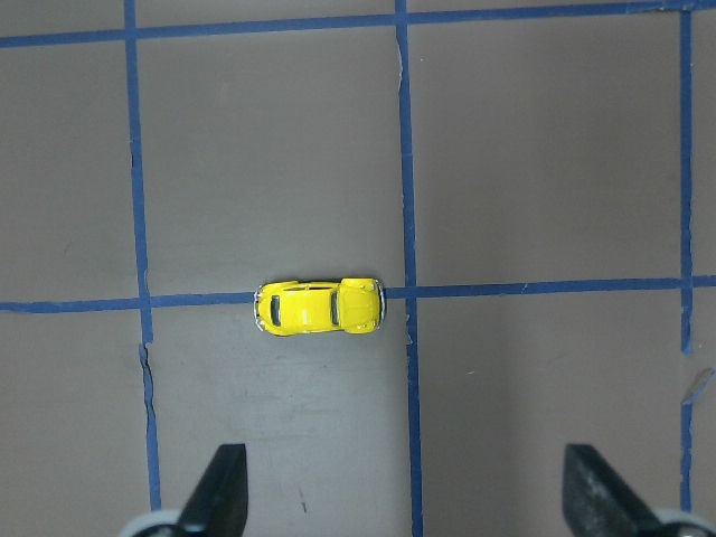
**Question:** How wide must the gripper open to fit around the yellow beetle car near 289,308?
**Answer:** approximately 4.3 cm

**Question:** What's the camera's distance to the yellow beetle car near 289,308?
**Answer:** approximately 43.7 cm

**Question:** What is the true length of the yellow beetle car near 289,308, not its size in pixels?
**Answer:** approximately 11.5 cm

